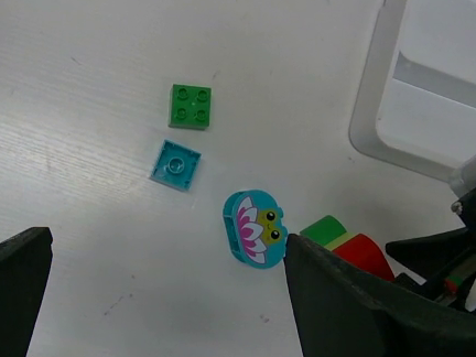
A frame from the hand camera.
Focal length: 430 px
gripper advance to level with the green brick located at [191, 100] (m) = 0.195
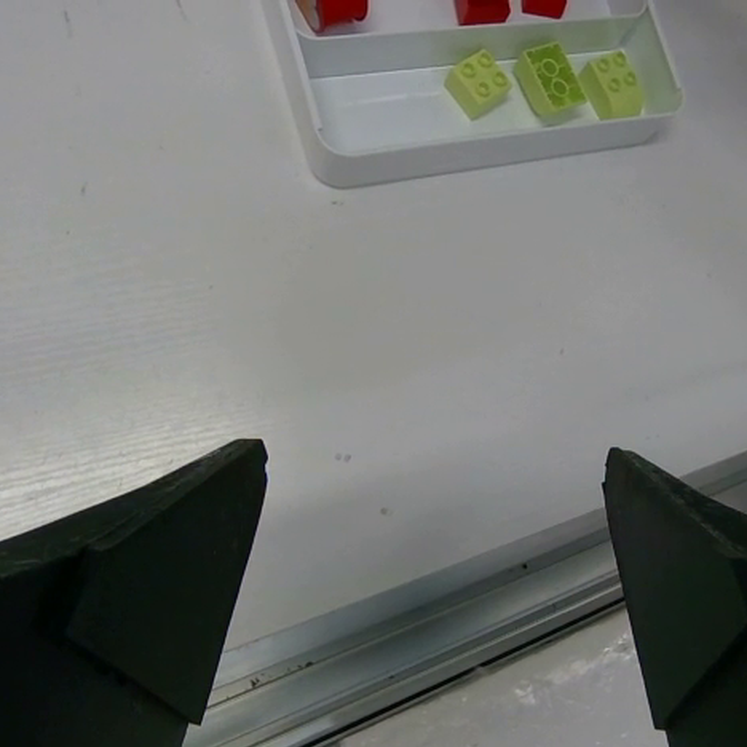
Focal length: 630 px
gripper advance to level with the white tray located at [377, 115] (m) = 0.317
